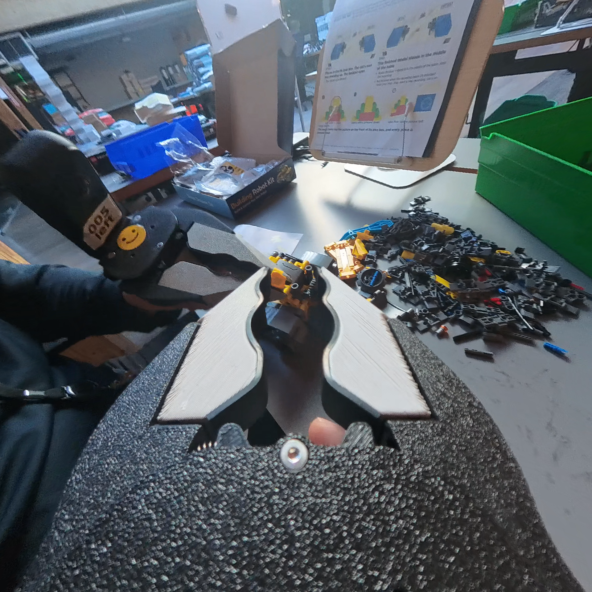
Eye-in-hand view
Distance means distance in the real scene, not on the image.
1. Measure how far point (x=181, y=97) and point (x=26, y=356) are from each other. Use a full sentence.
A straight line from point (x=181, y=97) to point (x=26, y=356) would be 506.5cm long.
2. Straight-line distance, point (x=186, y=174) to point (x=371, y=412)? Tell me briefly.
Point (x=186, y=174) and point (x=371, y=412) sit about 86.7cm from each other.
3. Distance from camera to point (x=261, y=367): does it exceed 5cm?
Yes.
